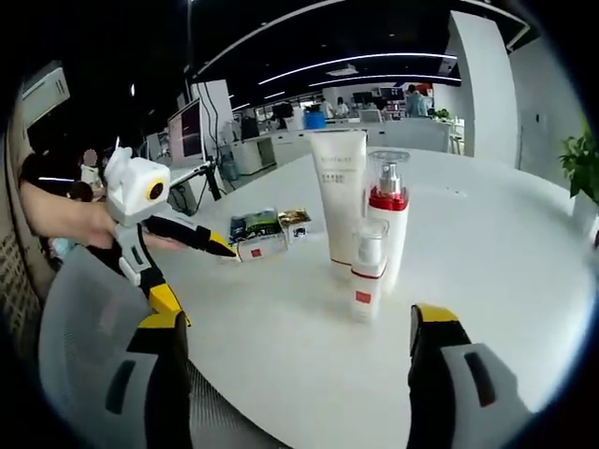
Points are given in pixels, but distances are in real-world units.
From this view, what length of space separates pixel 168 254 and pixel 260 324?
1.043ft

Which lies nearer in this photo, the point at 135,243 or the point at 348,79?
the point at 135,243

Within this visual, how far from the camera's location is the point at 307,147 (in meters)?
2.622

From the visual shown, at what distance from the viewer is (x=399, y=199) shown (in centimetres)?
16.0

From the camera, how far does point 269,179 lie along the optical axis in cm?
74.2

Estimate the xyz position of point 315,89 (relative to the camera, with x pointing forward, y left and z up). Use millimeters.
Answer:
(4562, -489, 3745)

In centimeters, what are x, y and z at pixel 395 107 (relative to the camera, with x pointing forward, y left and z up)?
(350.3, -220.3, 264.3)

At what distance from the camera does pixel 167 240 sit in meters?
0.231

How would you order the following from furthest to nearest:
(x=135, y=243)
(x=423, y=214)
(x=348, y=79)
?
(x=348, y=79) > (x=423, y=214) > (x=135, y=243)

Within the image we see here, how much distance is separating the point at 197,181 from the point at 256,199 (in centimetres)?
167.6

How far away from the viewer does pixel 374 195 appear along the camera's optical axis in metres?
0.173

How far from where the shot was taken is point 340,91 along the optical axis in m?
4.386

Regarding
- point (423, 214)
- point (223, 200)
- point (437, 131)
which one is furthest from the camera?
point (437, 131)

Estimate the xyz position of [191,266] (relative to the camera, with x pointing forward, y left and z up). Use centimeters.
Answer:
(34.1, 21.1, -8.4)

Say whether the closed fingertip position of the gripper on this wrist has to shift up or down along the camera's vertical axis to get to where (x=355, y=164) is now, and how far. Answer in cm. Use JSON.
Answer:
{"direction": "up", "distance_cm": 11.1}

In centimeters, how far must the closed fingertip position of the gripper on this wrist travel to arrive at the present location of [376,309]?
9.0

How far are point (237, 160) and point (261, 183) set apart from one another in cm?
318.6

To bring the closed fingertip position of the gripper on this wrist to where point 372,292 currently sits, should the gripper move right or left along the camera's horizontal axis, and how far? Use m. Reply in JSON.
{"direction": "right", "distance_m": 0.054}

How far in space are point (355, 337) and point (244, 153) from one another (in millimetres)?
3632

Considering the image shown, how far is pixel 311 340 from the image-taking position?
0.614ft

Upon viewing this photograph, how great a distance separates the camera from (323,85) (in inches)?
175.49

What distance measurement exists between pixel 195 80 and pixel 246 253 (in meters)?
4.896

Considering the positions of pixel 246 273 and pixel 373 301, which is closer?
pixel 373 301

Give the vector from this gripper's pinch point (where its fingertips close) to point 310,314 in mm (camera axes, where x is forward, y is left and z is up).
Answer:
(90, -3, -54)

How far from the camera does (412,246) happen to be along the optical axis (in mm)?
281

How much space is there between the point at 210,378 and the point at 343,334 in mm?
159

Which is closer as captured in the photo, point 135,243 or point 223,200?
point 135,243
